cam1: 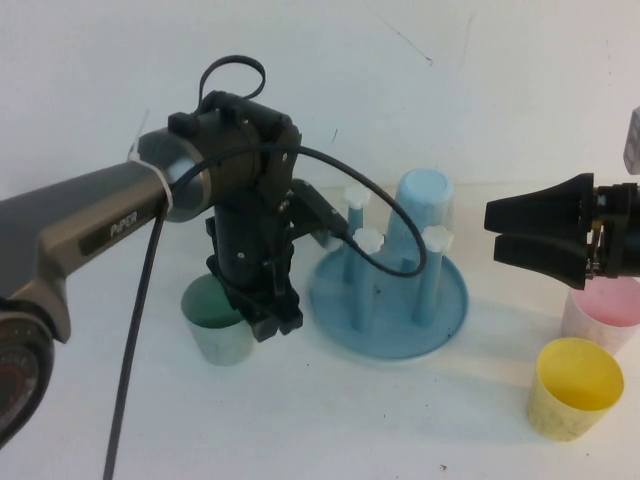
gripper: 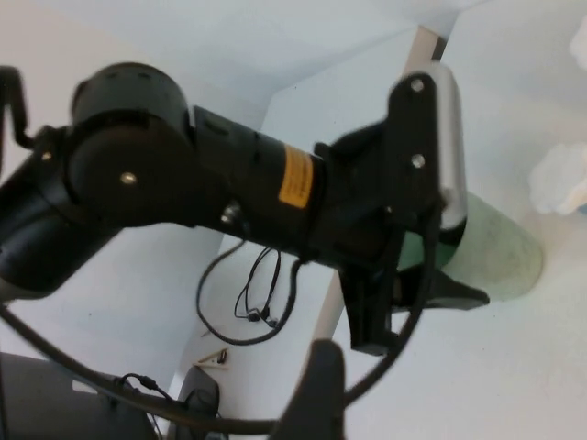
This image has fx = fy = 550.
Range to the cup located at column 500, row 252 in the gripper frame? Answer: about 37.9 cm
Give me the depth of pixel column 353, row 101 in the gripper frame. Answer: about 87.7 cm
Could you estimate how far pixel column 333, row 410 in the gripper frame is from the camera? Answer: about 8.7 cm
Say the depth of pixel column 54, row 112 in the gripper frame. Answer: about 122.7 cm
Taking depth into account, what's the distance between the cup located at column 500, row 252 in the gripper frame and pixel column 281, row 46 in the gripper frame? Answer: about 74.2 cm
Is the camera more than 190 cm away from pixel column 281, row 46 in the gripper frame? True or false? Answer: false
